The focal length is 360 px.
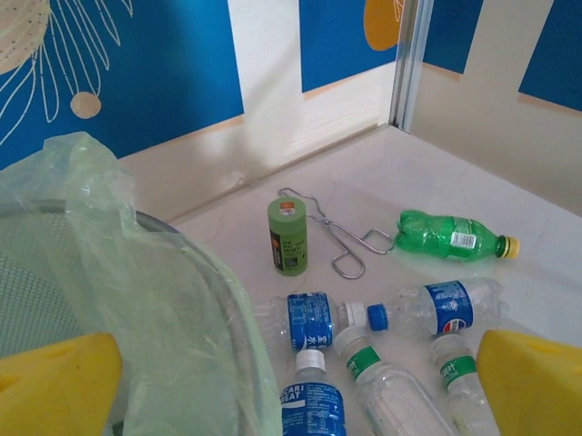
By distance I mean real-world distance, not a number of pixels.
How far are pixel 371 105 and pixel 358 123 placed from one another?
1.92 inches

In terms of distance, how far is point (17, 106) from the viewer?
423mm

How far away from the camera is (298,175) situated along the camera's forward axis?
69.0 cm

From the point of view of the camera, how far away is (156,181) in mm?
583

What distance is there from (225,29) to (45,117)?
0.271 meters

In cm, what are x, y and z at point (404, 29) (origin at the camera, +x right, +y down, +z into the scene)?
(23.1, -38.6, 72.7)

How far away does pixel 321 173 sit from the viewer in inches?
27.32

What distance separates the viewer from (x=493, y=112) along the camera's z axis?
26.86 inches

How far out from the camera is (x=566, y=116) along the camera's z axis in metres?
0.586

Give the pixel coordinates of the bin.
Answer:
[110,273]

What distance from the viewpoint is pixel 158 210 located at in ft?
2.011

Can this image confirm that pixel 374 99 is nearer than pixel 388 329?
No

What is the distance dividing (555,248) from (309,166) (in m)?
0.427

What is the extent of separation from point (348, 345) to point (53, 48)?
0.480 metres

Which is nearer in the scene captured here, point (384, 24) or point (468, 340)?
point (468, 340)

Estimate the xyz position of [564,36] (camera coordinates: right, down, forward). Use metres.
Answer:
(0.421, -0.279, 0.547)

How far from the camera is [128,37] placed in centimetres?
45.4

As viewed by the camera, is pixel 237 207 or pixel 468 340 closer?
pixel 468 340
